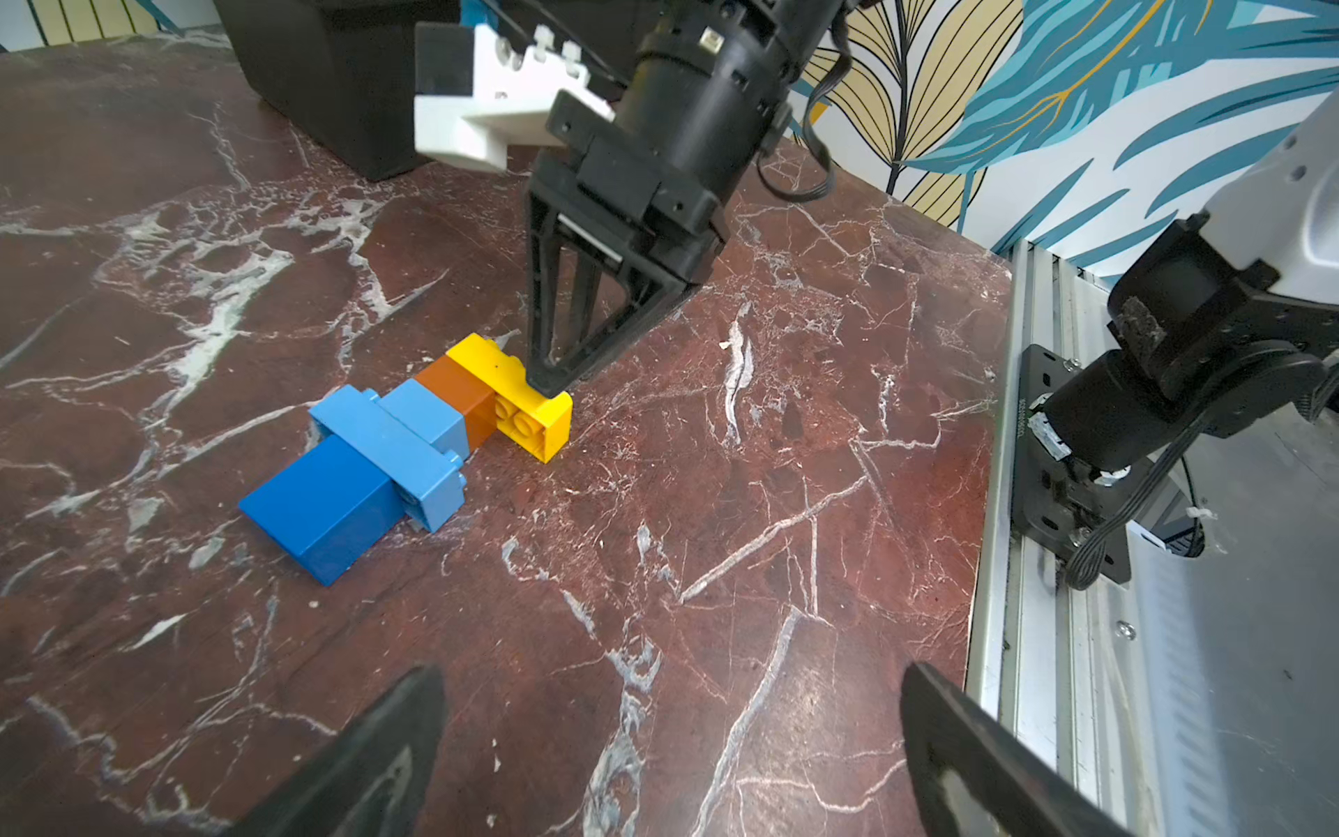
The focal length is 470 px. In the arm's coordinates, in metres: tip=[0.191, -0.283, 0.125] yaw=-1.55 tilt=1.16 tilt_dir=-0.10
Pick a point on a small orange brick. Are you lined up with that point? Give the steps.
Small orange brick: at (448, 379)
Going straight down, the gripper lands at: (595, 744)
Error right in the picture ≈ -0.086 m
Error up in the picture ≈ 0.134 m
Picture right, in the arm's axes = (cos(yaw), sin(yaw)) = (cos(-1.55), sin(-1.55)) = (0.021, -1.000)
Picture up, in the arm's axes = (-sin(yaw), cos(yaw)) = (1.000, 0.021)
Move = error right × picture right + error up × picture up = -0.086 × (0.021, -1.000) + 0.134 × (1.000, 0.021) = (0.132, 0.089) m
Goal = tip + move = (0.191, -0.283) + (0.132, 0.089) = (0.323, -0.194) m
Distance to move = √(0.132² + 0.089²) = 0.159 m
Lined up (within 0.02 m)? 0.159 ≥ 0.02, so no
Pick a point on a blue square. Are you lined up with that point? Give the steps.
Blue square: at (328, 507)
Going straight down, the gripper lands at: (595, 744)
Error right in the picture ≈ -0.112 m
Error up in the picture ≈ 0.067 m
Picture right, in the arm's axes = (cos(yaw), sin(yaw)) = (cos(-1.55), sin(-1.55)) = (0.021, -1.000)
Picture up, in the arm's axes = (-sin(yaw), cos(yaw)) = (1.000, 0.021)
Move = error right × picture right + error up × picture up = -0.112 × (0.021, -1.000) + 0.067 × (1.000, 0.021) = (0.065, 0.113) m
Goal = tip + move = (0.191, -0.283) + (0.065, 0.113) = (0.256, -0.170) m
Distance to move = √(0.065² + 0.113²) = 0.130 m
Lined up (within 0.02 m)? 0.130 ≥ 0.02, so no
